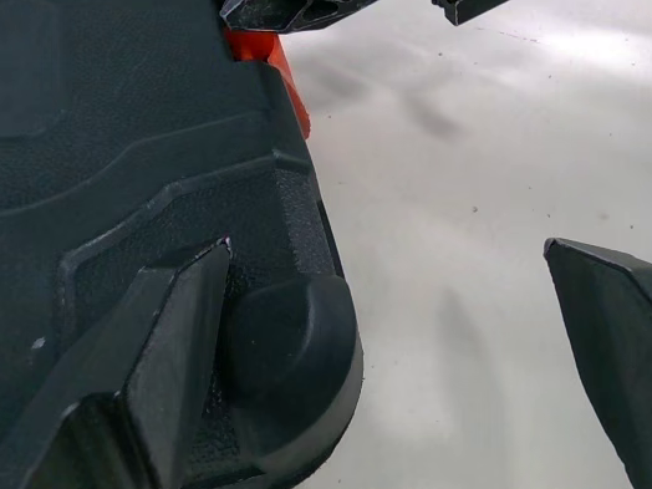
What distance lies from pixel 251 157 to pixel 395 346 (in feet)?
0.231

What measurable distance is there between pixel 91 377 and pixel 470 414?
0.108m

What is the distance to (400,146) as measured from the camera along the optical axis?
0.187 metres

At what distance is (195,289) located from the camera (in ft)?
0.271

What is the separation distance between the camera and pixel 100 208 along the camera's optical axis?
11.4cm

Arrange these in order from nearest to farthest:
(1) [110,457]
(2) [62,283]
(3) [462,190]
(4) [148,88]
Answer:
1. (1) [110,457]
2. (2) [62,283]
3. (4) [148,88]
4. (3) [462,190]

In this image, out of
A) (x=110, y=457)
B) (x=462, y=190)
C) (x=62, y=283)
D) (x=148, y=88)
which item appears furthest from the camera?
(x=462, y=190)

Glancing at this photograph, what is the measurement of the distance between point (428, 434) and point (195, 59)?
12.4 centimetres

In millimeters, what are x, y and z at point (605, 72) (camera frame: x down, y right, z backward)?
(-75, 121, -204)

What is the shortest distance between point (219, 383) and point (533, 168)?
0.142m

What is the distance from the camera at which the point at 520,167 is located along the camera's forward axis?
0.181 meters

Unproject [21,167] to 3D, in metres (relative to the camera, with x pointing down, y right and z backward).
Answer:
(-0.019, -0.075, -0.124)

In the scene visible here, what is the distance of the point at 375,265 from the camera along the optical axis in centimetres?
16.2

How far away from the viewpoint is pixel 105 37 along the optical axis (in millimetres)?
146

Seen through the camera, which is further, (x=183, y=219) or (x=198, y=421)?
(x=183, y=219)

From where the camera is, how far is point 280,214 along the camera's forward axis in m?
0.114

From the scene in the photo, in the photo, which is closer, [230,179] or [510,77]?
[230,179]

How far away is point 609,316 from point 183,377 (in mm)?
69

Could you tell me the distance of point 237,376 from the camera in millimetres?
92

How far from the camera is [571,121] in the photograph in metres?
0.191

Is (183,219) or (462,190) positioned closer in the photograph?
(183,219)

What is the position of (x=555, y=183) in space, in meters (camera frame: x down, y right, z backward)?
(-0.023, 0.085, -0.177)

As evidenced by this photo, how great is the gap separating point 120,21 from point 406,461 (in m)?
0.152
